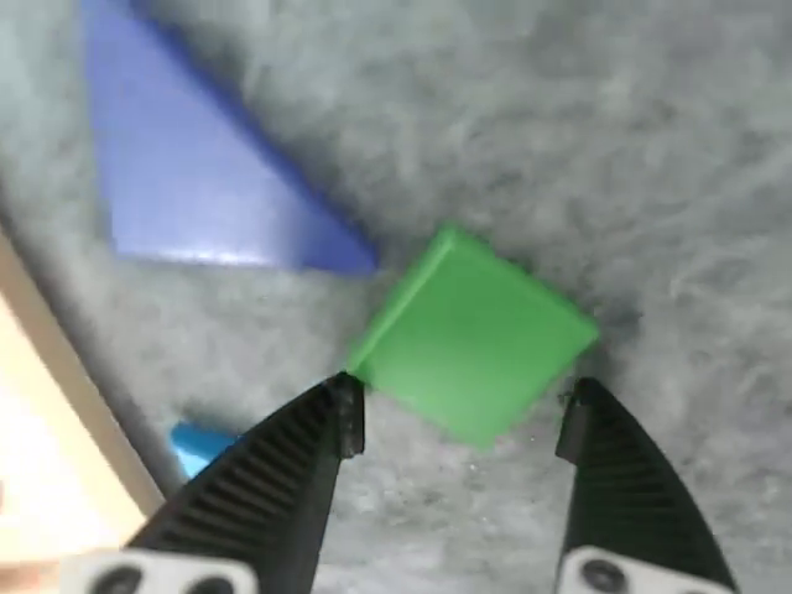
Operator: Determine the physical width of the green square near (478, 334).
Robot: For the green square near (478, 334), the width is 3.7 cm.
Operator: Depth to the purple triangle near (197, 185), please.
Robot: Looking through the camera, the purple triangle near (197, 185) is about 9.4 cm away.
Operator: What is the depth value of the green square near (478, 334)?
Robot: From where the picture was taken, the green square near (478, 334) is about 10.6 cm away.
